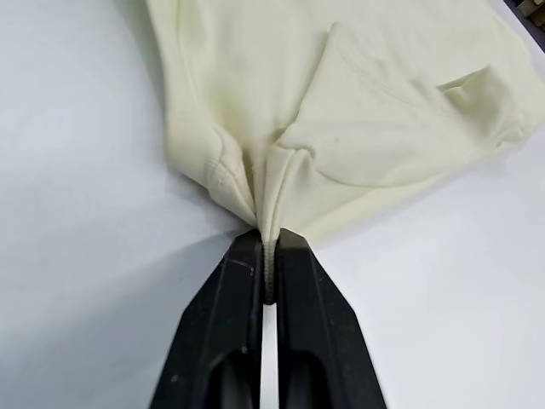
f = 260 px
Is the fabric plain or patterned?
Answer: The fabric is plain, with no printed pattern.
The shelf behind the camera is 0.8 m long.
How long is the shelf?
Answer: The shelf is 0.8 m long.
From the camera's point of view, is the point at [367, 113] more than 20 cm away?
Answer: No
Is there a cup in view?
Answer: No, there isn't.
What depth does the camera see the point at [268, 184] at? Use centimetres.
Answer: 9.1 cm
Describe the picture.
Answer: A black two-fingered gripper pinches the edge of a pale cream garment lying on a white surface.
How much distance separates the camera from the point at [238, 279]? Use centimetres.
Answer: 6.7 cm
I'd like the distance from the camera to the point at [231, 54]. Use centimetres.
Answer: 10.8 cm
